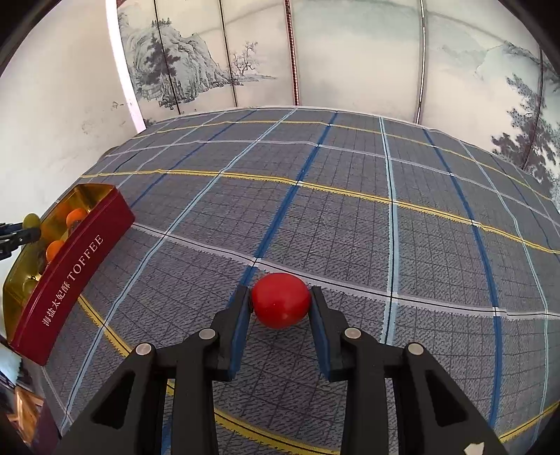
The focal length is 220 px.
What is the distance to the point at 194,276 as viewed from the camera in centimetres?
15.7

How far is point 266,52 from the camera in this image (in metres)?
0.68

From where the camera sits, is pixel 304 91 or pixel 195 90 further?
pixel 195 90

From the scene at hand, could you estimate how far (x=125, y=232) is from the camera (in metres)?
0.21

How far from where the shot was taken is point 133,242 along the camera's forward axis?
193mm

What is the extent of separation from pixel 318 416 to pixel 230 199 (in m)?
0.21

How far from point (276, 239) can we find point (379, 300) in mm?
94

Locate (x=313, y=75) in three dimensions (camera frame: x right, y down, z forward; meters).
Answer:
(0.135, -0.630, 0.653)

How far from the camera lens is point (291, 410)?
9.0 centimetres

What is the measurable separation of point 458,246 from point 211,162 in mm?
322

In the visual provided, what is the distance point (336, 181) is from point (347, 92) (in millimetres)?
682

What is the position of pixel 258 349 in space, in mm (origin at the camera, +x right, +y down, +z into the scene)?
(-12, 67, 117)

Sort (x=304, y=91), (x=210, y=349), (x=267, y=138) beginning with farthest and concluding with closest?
(x=304, y=91) → (x=267, y=138) → (x=210, y=349)

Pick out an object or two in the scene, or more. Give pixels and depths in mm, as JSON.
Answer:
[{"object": "grey-blue plaid cloth", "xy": [350, 217], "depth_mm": 186}, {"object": "red round fruit", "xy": [281, 300], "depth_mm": 100}]

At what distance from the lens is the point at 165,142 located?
1.355 feet

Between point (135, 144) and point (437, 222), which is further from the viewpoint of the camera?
point (135, 144)

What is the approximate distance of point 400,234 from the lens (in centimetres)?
16.8

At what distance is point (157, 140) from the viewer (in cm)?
43.5
